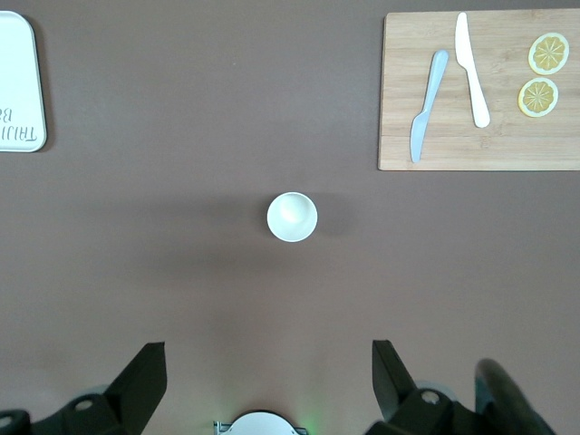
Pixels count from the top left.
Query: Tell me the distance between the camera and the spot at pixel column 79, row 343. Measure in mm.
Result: Approximately 679 millimeters.
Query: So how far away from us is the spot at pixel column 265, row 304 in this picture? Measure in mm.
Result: It's about 646 millimeters away.
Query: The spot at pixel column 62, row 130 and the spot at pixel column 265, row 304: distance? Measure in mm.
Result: Close to 469 millimeters.
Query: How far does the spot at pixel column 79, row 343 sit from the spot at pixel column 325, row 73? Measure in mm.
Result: Just about 679 millimeters.
